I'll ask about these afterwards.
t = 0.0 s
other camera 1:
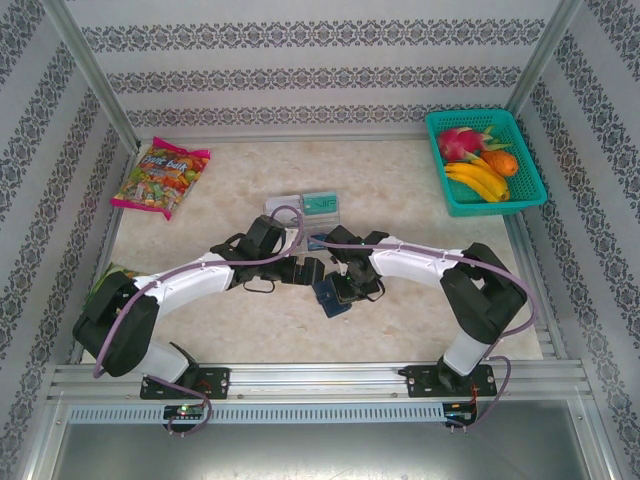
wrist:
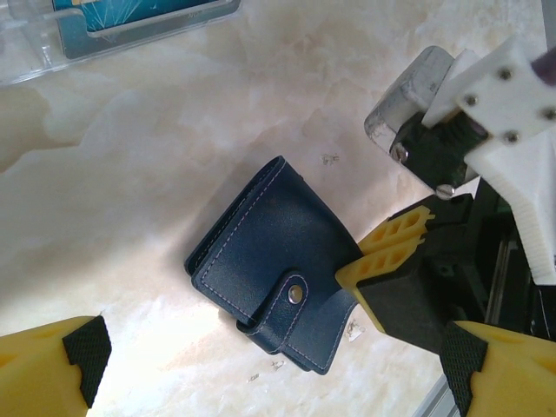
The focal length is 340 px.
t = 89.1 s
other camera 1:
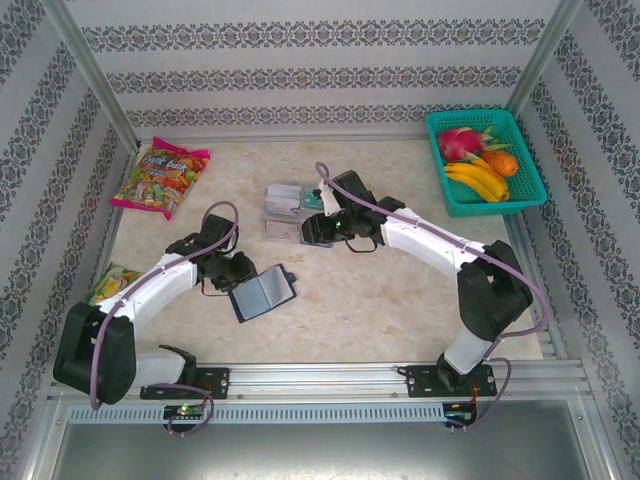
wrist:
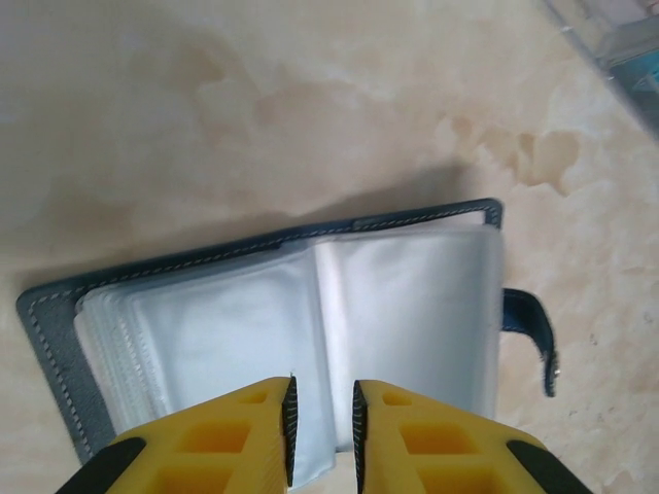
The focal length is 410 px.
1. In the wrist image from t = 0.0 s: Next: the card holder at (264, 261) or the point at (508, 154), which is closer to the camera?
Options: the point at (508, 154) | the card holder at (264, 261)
the point at (508, 154)
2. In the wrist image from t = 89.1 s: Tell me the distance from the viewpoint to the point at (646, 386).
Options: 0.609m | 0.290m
0.290m
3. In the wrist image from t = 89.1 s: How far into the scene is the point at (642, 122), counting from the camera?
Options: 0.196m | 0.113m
0.196m
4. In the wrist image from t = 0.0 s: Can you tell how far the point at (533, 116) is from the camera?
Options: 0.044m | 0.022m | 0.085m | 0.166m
0.085m
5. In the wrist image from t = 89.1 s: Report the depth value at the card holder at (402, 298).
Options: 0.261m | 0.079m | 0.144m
0.144m
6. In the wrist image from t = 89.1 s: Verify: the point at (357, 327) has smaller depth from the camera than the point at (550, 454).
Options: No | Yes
No
